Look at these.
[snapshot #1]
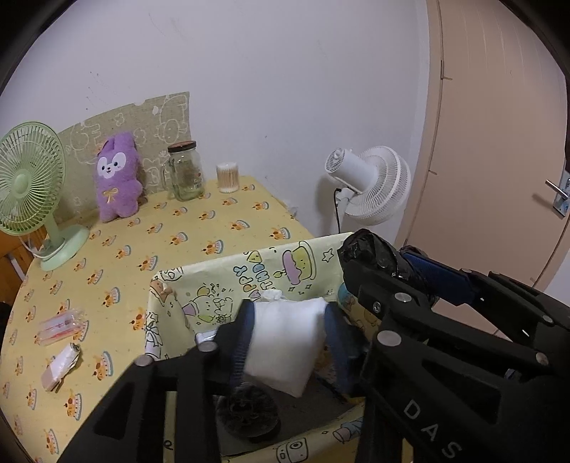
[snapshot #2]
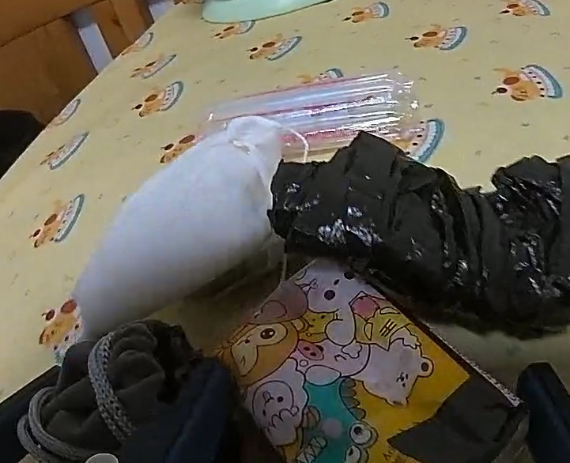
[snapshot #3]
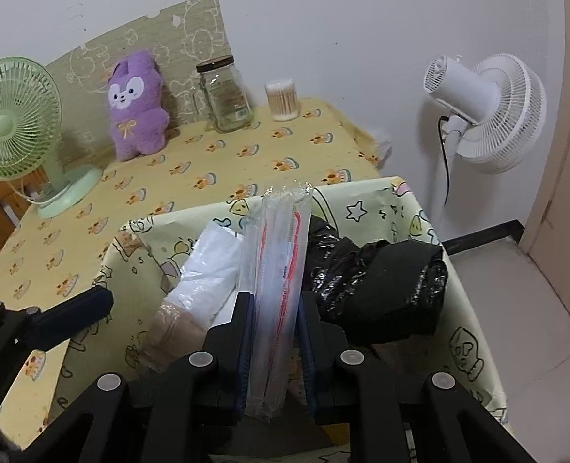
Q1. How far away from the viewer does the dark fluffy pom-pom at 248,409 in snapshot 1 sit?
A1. The depth is 112 mm.

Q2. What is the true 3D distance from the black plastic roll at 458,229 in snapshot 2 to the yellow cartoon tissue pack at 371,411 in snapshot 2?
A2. I get 50 mm.

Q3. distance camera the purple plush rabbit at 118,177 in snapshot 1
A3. The camera is 388 mm from the purple plush rabbit at 118,177 in snapshot 1.

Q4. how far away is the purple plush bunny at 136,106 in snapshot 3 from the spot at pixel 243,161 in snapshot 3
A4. About 271 mm.

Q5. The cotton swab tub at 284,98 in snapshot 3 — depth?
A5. I'd estimate 510 mm.

